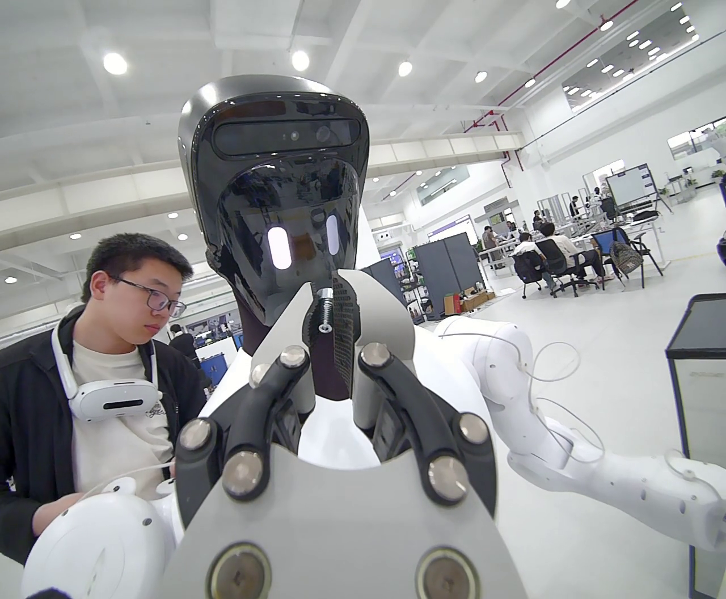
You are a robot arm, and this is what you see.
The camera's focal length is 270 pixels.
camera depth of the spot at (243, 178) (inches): 8
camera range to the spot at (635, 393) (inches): 61
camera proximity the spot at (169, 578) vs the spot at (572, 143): spot at (169, 578)
